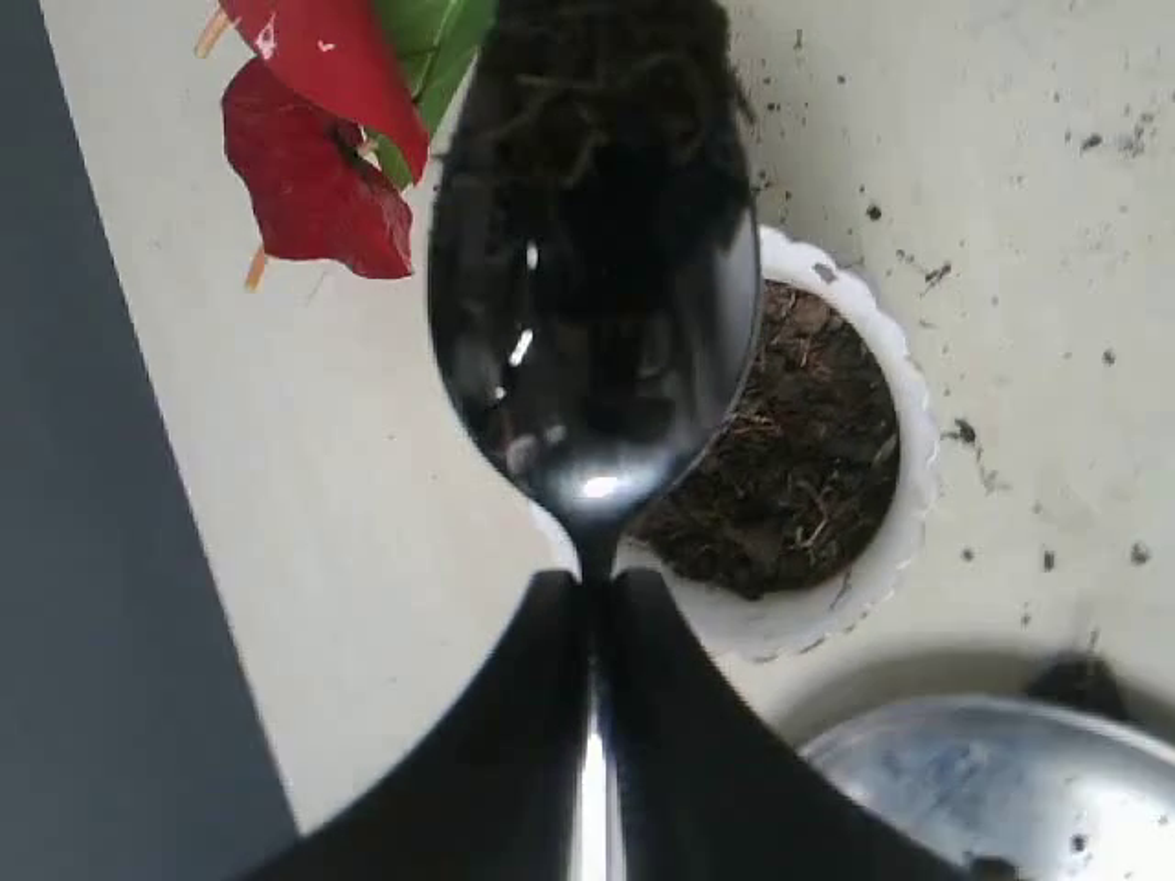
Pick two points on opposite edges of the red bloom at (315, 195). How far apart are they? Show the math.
Actual size ~ 7.7 cm
Edge pixels: (239, 72), (366, 276)
Apparent size = sqrt((366 - 239)**2 + (276 - 72)**2) = 240 px
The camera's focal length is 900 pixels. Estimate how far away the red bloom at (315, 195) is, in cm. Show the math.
Depth = focal length * actual size / apparent size = 900 * 7.7 / 240 = 28.9 cm
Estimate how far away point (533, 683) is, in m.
0.087
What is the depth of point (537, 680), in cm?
8.7
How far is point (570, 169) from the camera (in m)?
0.100
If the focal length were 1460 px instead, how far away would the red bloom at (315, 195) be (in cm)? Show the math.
Depth = focal length * actual size / apparent size = 1460 * 7.7 / 240 = 46.8 cm
